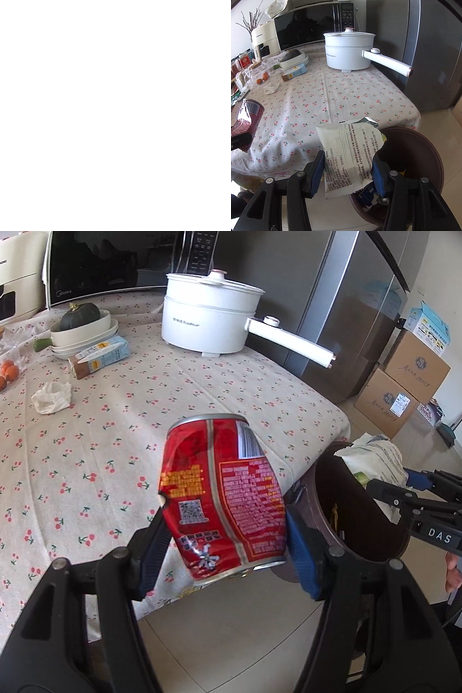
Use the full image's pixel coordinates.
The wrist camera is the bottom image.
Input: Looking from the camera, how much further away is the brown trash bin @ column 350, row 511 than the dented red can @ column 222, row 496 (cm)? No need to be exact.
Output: 38
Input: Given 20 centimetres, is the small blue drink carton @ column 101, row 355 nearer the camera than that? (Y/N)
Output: N
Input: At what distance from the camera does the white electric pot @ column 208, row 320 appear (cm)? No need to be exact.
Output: 37
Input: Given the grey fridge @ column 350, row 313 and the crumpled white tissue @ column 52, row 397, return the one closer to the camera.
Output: crumpled white tissue
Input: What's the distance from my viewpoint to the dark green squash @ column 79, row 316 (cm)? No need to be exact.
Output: 30
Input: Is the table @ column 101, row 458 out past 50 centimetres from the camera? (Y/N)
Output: N
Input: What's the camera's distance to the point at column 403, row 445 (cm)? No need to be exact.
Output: 106
